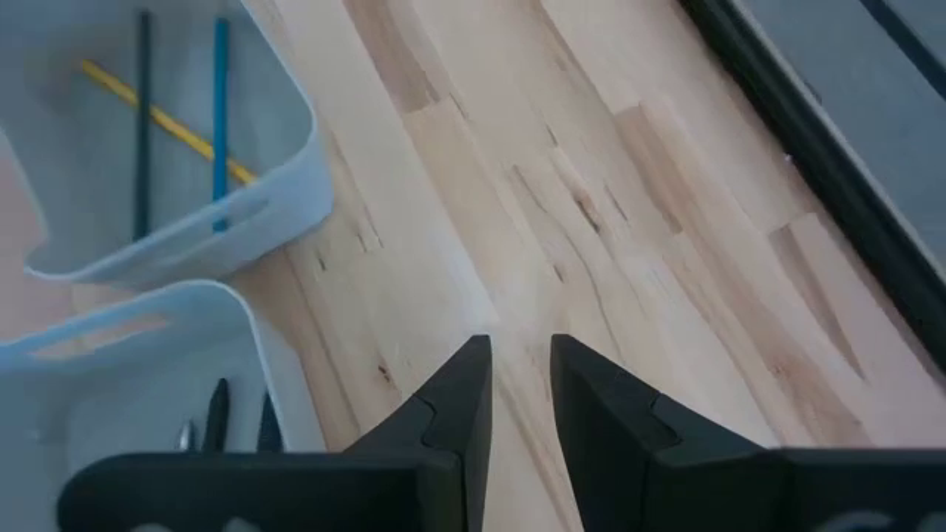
Lining the jaws up with the yellow pencil at (93, 71) requires a translation of 25.9 cm left and 6.8 cm up.
For alignment with the blue pencil at (222, 30), the direction of travel is left.
For the fingertips to be even with the blue pencil at (222, 30), the arm must advance 26.1 cm.
Measured along the approach axis, the fingertips are short of the yellow pencil at (93, 71) by 23.7 cm.
